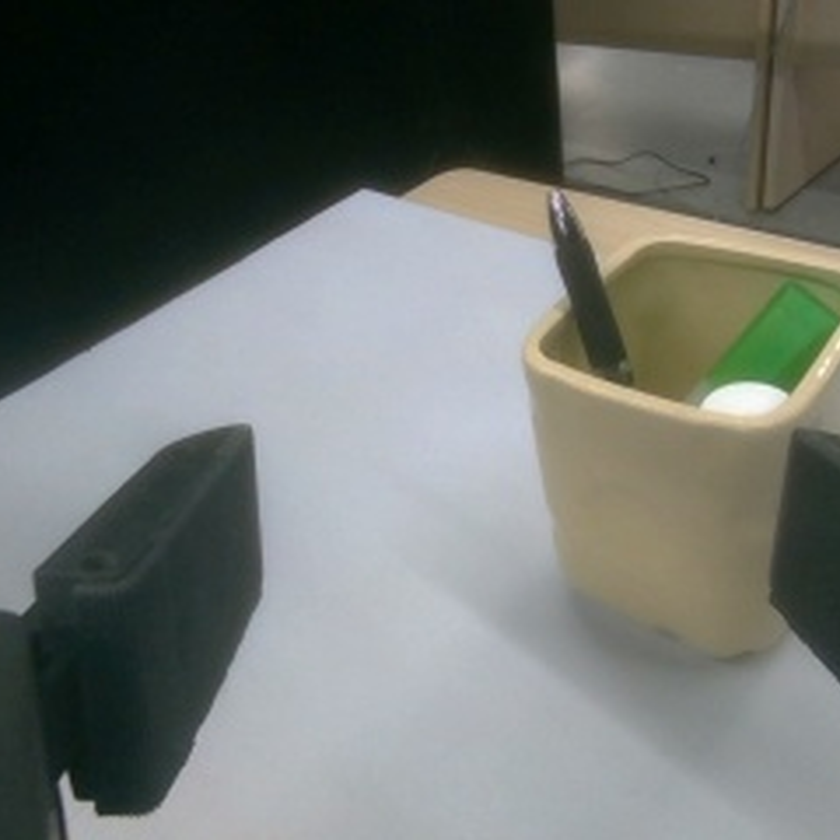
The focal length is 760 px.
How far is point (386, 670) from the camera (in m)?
0.279
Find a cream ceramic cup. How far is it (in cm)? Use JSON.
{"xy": [663, 470], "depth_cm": 20.4}
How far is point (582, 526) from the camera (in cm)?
24.8
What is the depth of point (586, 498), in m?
0.236
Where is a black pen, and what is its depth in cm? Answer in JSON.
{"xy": [575, 250], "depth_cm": 22.6}
